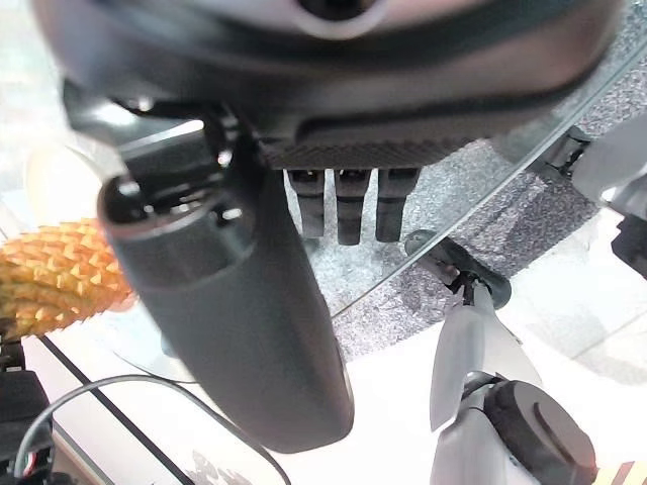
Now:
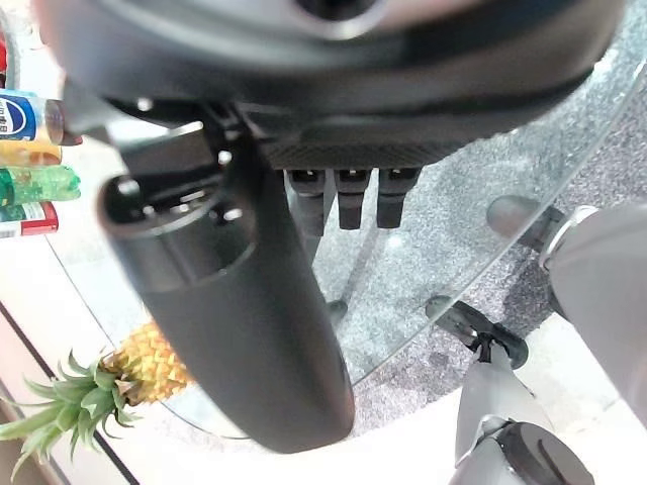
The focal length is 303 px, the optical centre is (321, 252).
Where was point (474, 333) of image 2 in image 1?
[456, 272]
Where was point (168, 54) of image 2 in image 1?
on the gripper
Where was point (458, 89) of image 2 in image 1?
on the gripper
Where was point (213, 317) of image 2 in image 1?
on the gripper
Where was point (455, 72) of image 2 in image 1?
on the gripper
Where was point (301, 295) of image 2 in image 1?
on the gripper
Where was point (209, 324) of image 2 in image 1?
on the gripper
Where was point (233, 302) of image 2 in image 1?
on the gripper
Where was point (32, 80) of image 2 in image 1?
out of view
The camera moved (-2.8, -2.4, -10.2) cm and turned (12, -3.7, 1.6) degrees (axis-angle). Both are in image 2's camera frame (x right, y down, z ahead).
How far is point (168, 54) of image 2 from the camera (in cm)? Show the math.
In image 1: it moves with the camera, so can't triangulate
Depth by eye ≈ 4.5 cm
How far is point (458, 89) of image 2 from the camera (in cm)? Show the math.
In image 1: it moves with the camera, so can't triangulate
Depth by eye ≈ 4.6 cm
